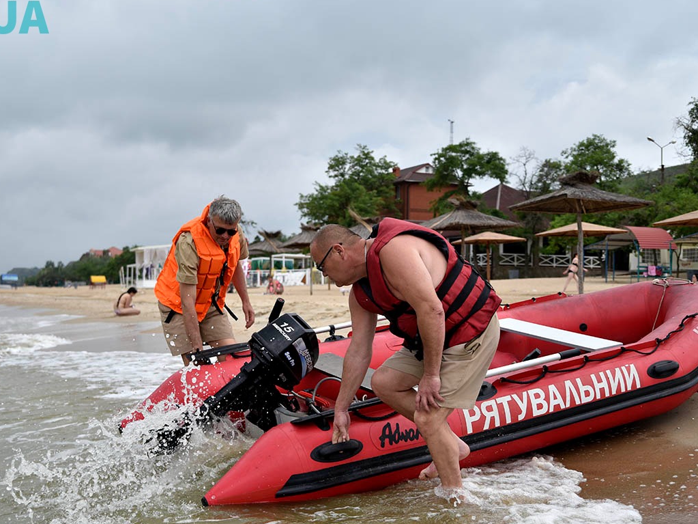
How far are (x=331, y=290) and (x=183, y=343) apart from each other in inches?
670

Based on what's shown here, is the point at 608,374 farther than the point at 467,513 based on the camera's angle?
Yes

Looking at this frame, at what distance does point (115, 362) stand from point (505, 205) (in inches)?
1020

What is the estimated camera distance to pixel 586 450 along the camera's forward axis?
3.60 m

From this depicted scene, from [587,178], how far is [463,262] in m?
8.95

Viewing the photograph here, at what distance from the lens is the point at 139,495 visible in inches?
119

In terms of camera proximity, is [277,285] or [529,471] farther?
[277,285]

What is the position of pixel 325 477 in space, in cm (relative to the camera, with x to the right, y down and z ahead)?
(-12, 107, 292)

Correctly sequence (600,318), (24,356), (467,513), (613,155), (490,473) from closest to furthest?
(467,513), (490,473), (600,318), (24,356), (613,155)

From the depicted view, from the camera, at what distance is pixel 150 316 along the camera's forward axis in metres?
14.8

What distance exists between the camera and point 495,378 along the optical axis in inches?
136

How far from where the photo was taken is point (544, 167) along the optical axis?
29718mm

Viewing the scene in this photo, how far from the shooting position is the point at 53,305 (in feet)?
82.7

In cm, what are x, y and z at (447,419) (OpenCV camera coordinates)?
(49, 79, 298)

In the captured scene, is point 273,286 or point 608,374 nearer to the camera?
point 608,374

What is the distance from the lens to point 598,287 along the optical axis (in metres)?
16.1

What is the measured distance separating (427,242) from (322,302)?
11549 mm

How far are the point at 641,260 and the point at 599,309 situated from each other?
25552 mm

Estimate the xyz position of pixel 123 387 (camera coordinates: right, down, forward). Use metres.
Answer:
(-2.36, 1.31, 6.12)

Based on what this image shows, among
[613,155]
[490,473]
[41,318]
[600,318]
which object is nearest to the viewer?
[490,473]

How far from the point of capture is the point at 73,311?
20351 mm

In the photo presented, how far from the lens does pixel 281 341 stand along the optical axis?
304 cm

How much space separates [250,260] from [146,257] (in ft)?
23.3
